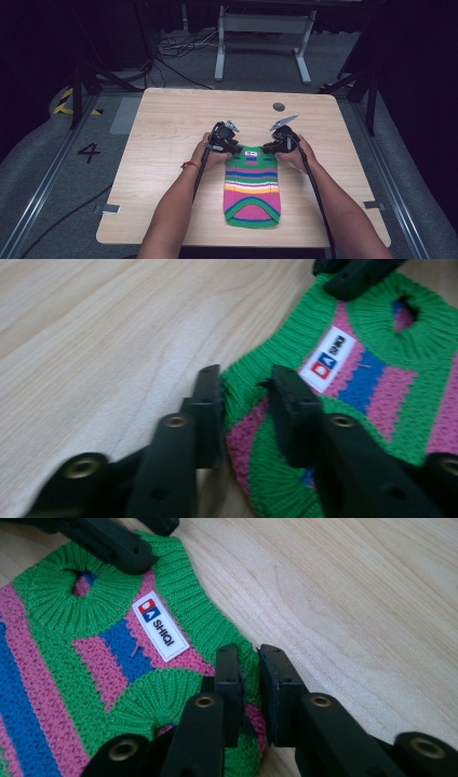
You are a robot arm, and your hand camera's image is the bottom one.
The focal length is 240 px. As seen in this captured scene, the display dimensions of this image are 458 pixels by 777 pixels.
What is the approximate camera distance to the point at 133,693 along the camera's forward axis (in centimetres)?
9.1

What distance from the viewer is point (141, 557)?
0.10 meters

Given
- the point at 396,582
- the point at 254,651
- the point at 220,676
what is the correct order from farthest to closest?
the point at 396,582, the point at 254,651, the point at 220,676

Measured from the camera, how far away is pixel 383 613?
119 millimetres

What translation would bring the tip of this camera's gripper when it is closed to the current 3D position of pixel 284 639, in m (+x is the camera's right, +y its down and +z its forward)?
(0.020, -0.011, 0.008)

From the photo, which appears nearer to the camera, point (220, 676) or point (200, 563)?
point (220, 676)

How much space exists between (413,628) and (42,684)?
17.1 centimetres

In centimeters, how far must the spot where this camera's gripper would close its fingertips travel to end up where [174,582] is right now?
5.1

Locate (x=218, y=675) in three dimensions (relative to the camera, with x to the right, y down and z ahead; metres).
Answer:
(-0.003, 0.009, 0.075)

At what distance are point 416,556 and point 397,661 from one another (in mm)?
63

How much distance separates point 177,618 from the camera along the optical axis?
0.333 ft

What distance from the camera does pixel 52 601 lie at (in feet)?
0.37

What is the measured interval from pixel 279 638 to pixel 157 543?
0.268ft

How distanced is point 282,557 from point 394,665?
81mm

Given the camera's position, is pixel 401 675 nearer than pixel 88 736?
No

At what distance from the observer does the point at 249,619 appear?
0.12 metres

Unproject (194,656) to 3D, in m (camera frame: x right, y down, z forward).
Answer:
(-0.014, 0.004, 0.095)

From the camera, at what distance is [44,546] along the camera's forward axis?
0.508ft

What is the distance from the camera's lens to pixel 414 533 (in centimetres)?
13.3

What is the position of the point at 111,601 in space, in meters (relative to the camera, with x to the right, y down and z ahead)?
(-0.054, -0.021, 0.109)

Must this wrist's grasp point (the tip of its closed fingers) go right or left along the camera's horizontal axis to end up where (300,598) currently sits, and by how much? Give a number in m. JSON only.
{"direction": "right", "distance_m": 0.030}

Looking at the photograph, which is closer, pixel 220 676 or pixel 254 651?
pixel 220 676

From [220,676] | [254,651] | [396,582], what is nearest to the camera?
[220,676]

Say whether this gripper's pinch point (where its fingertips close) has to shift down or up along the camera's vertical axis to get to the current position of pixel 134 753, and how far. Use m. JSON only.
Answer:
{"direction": "down", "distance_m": 0.017}

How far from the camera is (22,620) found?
0.359ft

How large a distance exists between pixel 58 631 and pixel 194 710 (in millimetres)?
81

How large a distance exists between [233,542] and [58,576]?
0.322 ft
